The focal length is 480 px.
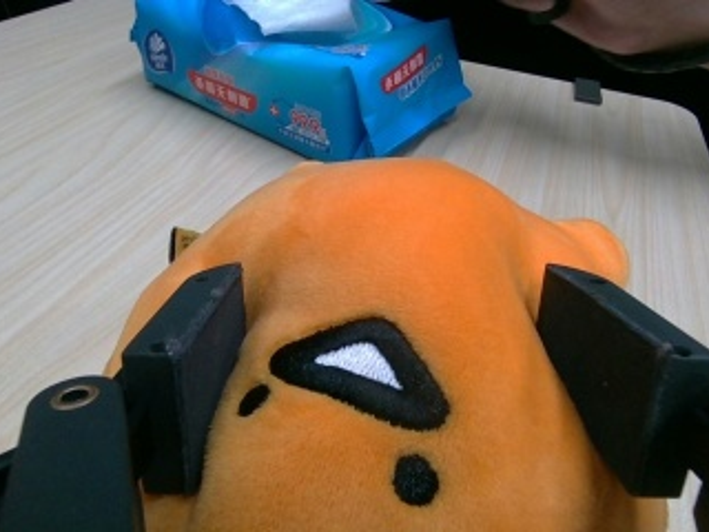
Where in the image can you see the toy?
(391, 242)

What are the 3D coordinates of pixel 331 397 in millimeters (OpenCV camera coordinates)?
(-4, 21, 77)

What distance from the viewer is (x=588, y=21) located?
28.7 centimetres

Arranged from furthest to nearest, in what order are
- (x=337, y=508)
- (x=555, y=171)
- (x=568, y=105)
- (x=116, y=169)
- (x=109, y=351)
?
1. (x=568, y=105)
2. (x=555, y=171)
3. (x=116, y=169)
4. (x=109, y=351)
5. (x=337, y=508)

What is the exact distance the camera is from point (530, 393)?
80mm

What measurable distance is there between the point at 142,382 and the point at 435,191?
0.063 m

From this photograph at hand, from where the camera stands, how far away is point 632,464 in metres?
0.072

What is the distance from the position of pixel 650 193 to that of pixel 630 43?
90 mm

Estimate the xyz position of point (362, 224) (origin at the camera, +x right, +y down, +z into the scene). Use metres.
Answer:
(0.001, -0.008, 0.091)

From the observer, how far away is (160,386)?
0.217 ft

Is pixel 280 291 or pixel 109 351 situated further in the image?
pixel 109 351

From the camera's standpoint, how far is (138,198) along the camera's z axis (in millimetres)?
252

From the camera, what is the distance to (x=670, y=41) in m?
0.277

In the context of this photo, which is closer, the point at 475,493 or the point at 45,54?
the point at 475,493

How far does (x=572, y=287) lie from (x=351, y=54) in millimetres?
203

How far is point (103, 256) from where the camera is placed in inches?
8.61

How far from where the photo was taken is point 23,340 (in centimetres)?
18.2

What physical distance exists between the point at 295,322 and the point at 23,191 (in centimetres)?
23.7
